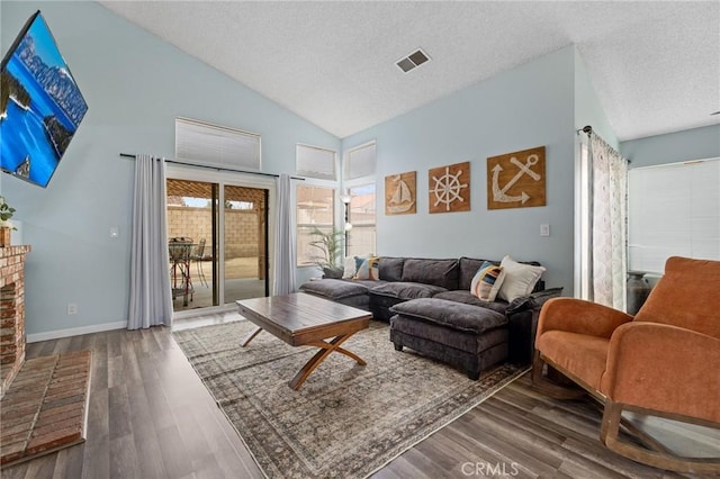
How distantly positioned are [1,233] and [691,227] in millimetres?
6912

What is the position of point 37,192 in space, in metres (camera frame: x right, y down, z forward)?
(-3.47, -0.50, 3.39)

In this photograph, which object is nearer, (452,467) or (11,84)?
(452,467)

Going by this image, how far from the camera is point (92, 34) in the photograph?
3.66 meters

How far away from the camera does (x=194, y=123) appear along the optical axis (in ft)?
14.4

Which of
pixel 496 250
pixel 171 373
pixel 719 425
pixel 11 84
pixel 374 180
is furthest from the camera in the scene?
pixel 374 180

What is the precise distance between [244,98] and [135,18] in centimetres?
149

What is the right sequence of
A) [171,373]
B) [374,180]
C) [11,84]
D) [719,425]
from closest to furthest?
[719,425] < [11,84] < [171,373] < [374,180]

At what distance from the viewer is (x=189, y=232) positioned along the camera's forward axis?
4555mm

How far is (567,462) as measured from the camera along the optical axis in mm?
1534

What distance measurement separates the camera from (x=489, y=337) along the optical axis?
2502 millimetres

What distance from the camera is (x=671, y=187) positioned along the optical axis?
13.4 feet

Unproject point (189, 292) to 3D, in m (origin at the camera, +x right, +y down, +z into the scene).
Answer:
(-2.59, 0.81, 4.80)

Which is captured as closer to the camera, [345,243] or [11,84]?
[11,84]

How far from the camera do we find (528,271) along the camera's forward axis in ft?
9.99

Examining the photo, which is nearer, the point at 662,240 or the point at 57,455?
the point at 57,455

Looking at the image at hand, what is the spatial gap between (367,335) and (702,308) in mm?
2621

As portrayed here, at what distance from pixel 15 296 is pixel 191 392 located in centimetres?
182

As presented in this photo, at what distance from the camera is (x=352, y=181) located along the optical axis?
19.2 ft

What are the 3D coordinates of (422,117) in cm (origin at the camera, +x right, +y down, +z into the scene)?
(91, -179, 462)

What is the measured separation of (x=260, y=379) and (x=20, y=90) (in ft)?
8.22

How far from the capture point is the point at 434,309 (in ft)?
8.85

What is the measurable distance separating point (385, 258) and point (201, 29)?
12.5 ft
